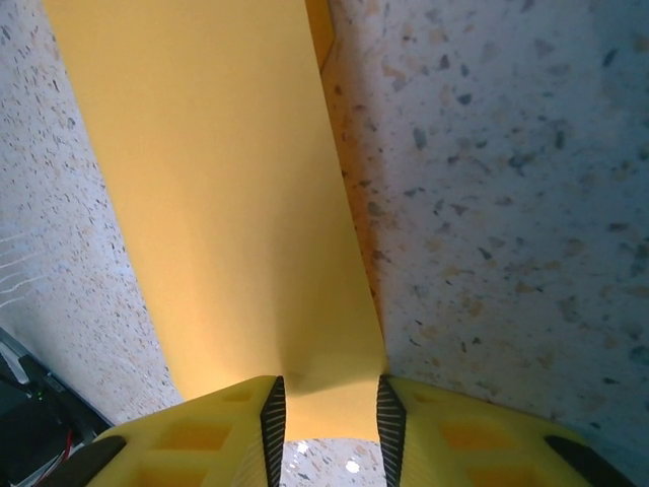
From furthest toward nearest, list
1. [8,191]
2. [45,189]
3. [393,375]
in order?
1. [8,191]
2. [45,189]
3. [393,375]

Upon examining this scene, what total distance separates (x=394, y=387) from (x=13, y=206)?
244 mm

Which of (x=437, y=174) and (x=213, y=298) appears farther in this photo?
(x=213, y=298)

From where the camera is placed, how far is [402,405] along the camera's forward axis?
0.074 metres

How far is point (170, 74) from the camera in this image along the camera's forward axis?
0.088 meters

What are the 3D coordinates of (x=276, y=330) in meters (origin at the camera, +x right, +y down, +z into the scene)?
(-0.013, 0.021, 0.103)

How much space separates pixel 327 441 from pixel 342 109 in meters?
0.098

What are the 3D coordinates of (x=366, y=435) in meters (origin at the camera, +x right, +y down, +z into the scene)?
(0.011, 0.049, 0.103)

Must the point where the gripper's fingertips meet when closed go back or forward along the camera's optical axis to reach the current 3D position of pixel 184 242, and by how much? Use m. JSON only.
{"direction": "forward", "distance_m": 0.023}

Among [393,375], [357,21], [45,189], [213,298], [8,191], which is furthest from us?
[8,191]

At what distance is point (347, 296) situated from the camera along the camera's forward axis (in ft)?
0.277

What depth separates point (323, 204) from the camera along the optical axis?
77mm

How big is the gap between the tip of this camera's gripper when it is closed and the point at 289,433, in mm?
43

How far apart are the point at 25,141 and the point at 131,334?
96mm

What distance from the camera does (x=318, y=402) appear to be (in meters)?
0.106

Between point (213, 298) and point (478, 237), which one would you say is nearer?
point (478, 237)

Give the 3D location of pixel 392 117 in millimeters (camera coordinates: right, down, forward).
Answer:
(11, -21, 63)

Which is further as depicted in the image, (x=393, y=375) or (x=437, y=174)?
(x=393, y=375)

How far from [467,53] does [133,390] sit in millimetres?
251

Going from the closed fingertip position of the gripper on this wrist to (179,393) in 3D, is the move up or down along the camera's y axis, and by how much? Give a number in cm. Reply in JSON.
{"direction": "down", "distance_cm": 3.2}

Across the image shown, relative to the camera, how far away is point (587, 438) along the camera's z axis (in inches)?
2.60

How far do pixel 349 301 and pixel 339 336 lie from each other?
0.011m

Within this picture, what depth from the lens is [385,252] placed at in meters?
0.076

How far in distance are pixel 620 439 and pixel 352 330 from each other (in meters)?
0.050

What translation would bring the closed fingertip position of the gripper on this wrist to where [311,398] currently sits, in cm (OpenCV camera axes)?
(-0.5, 0.6, 1.3)

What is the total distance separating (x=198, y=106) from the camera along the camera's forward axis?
0.087m

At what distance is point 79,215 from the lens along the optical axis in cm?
16.6
